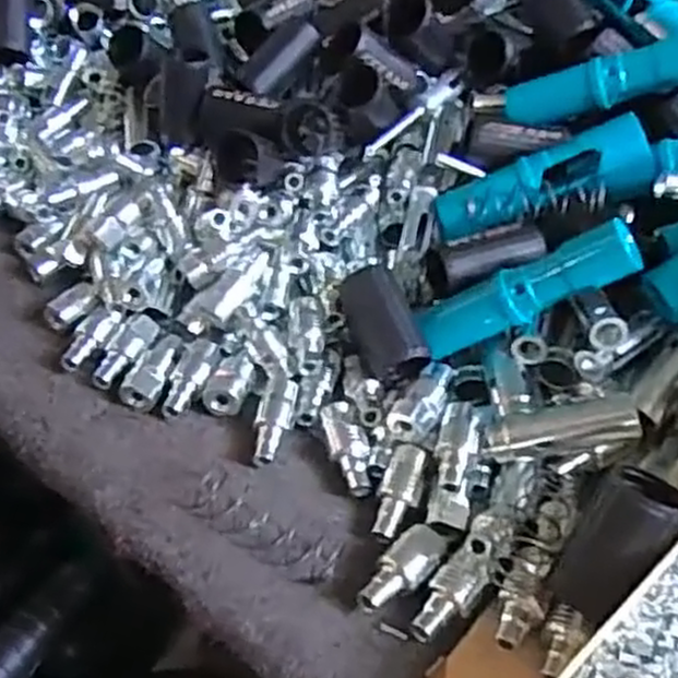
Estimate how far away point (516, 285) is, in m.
0.426
